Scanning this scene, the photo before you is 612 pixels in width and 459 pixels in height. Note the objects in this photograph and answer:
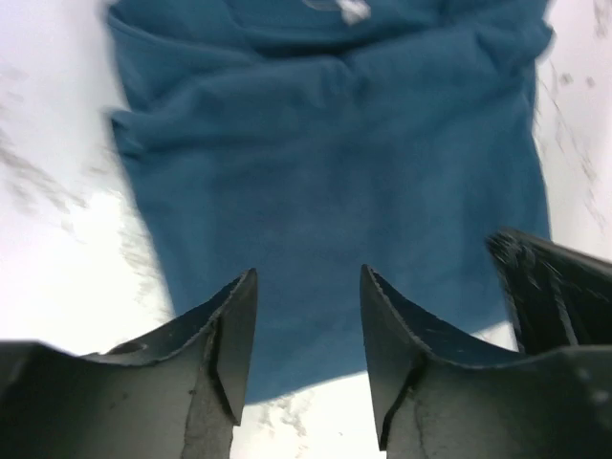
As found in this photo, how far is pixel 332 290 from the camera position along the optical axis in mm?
250

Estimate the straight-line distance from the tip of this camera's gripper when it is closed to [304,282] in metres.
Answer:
0.094

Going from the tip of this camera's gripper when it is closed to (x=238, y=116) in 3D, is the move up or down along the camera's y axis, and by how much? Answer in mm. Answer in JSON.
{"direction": "up", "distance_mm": 81}

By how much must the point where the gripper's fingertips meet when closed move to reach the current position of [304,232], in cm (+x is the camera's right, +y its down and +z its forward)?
(-0.3, -1.7, 8.8)

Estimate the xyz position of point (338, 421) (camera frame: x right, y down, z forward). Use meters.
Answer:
(0.021, 0.148, 0.289)

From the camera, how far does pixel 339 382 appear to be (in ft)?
0.929

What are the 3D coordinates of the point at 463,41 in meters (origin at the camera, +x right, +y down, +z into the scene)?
(0.096, -0.120, 0.235)

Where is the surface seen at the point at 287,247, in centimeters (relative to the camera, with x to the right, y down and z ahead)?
(-1.5, 1.0, 23.5)

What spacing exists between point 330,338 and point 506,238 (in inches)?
5.18

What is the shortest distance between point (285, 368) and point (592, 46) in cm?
34.0

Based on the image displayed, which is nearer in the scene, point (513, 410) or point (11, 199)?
point (513, 410)

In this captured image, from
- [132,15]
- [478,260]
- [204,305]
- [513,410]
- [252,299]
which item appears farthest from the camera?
[478,260]

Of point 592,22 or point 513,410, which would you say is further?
point 592,22

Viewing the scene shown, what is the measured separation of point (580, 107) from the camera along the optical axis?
0.300 m

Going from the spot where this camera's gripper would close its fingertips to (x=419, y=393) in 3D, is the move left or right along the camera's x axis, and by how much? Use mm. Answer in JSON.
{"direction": "right", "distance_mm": 21}

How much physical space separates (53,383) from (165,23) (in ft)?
0.679

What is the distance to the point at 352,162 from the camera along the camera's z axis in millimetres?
240

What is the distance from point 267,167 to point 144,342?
0.515ft

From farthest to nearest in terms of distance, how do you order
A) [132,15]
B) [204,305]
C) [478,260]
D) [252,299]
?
[478,260], [132,15], [252,299], [204,305]

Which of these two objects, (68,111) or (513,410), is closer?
(513,410)

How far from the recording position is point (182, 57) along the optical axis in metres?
0.193

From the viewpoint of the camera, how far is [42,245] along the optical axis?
0.210 metres

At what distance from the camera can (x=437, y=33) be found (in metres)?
0.235

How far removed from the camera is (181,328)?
0.087 metres

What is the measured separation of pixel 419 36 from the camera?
23.4cm

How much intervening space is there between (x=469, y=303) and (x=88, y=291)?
260 millimetres

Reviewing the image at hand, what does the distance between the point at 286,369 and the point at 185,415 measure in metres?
0.201
